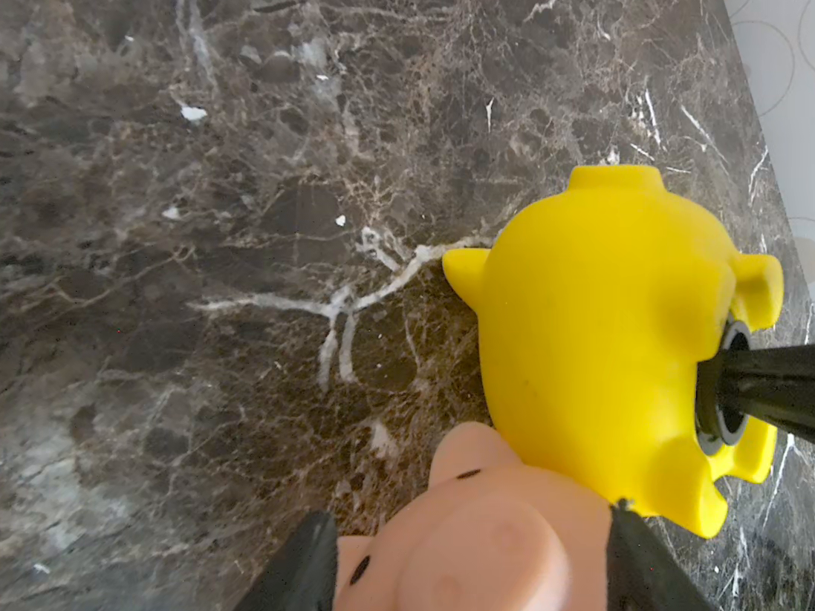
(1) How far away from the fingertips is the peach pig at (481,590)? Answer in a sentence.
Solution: The peach pig at (481,590) sits 0.016 m from the gripper's fingertips.
